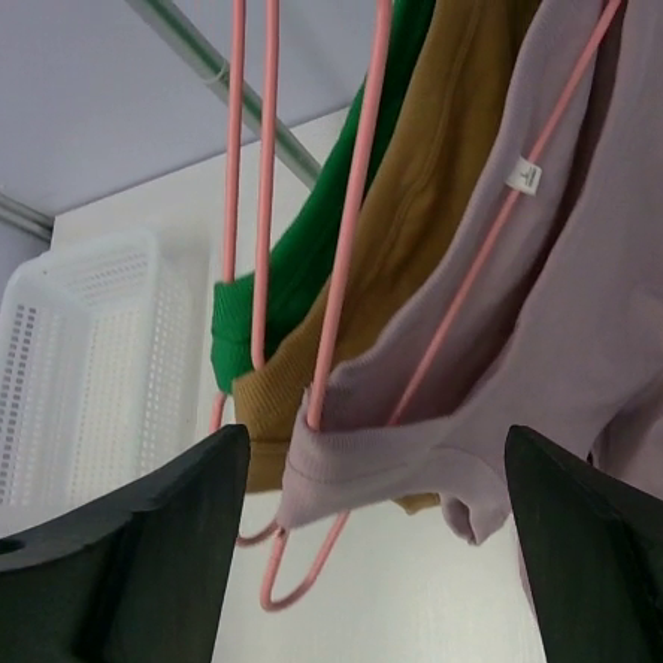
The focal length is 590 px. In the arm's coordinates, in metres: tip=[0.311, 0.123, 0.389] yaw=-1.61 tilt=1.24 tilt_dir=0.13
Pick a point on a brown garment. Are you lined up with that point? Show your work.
Brown garment: at (451, 112)
Going straight down, the gripper lands at: (593, 525)
Offset right in the image ~ 0.008 m, after correcting for the viewing angle (in raw pixels, the point is left of the landing spot)
Offset up in the image ~ 0.146 m
Image right, in the arm's axes = (cos(yaw), sin(yaw)) = (cos(-1.61), sin(-1.61)) = (-0.039, -0.999)
Image up, in the arm's axes = (-sin(yaw), cos(yaw)) = (0.999, -0.039)
Move = offset right * image right + offset up * image up = 0.008 * (-0.039, -0.999) + 0.146 * (0.999, -0.039) = (0.146, -0.014) m
Target = tip + move = (0.311, 0.123) + (0.146, -0.014) = (0.457, 0.109) m
Length of the move = sqrt(0.146**2 + (-0.014)**2) = 0.147 m
Lined up (within 0.02 m)? 0.147 >= 0.02, so no
